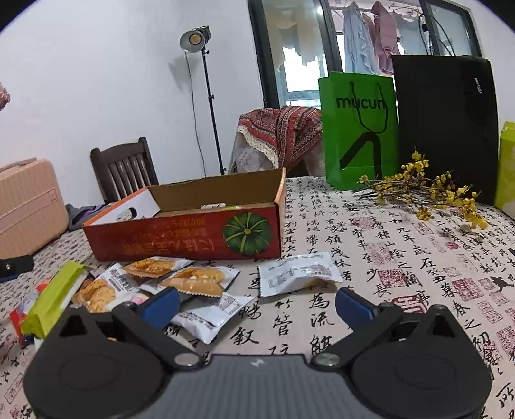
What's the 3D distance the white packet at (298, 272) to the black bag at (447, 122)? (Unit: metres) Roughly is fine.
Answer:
0.47
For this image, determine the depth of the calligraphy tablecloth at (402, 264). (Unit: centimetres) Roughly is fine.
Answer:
25
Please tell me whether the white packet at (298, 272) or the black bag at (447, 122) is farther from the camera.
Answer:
black bag
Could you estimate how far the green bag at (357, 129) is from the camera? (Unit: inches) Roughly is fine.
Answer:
18
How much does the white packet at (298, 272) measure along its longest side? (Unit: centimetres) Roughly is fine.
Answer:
9
